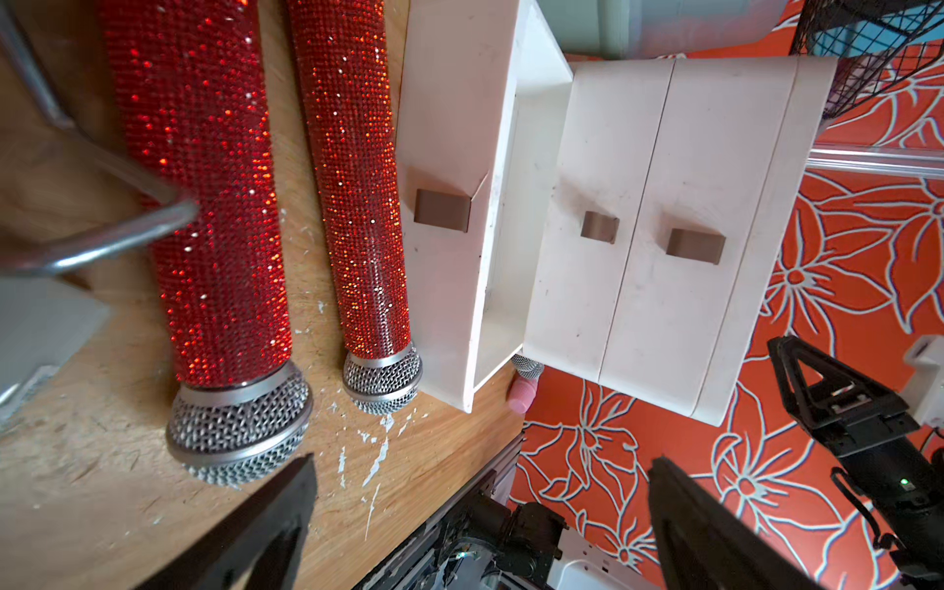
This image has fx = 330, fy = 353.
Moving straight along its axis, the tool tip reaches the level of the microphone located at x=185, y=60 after 5.6 cm.
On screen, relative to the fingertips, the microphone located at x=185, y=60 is higher.
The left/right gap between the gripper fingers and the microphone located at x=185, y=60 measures 8.9 cm left.
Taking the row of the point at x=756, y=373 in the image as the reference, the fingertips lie below it.
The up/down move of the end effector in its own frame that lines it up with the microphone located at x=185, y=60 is 10.0 cm up.
